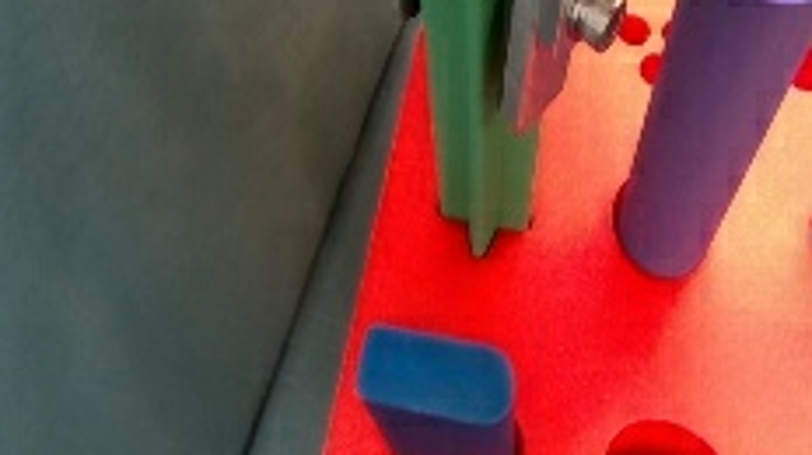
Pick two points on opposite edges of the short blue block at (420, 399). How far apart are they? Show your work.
Actual size ~ 4.0 cm
Edges: (358, 387), (513, 418)
Apparent size = sqrt((513 - 358)**2 + (418 - 387)**2) = 158 px
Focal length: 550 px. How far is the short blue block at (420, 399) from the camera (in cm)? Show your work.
Distance = focal length * actual size / apparent size = 550 * 4.0 / 158 = 13.9 cm
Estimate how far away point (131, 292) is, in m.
0.207
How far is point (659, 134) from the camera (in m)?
0.167
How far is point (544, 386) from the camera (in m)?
0.183
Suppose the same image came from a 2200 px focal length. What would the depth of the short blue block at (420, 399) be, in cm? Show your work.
Distance = focal length * actual size / apparent size = 2200 * 4.0 / 158 = 55.7 cm
